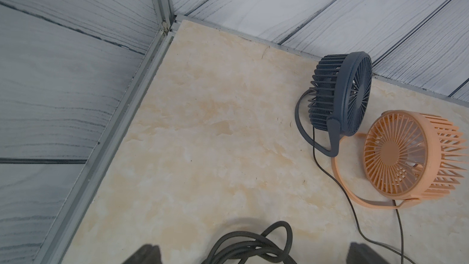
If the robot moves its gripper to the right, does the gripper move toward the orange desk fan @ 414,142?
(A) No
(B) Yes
B
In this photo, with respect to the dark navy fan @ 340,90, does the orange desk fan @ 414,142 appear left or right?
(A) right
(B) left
A
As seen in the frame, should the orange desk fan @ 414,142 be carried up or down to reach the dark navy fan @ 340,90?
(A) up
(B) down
A
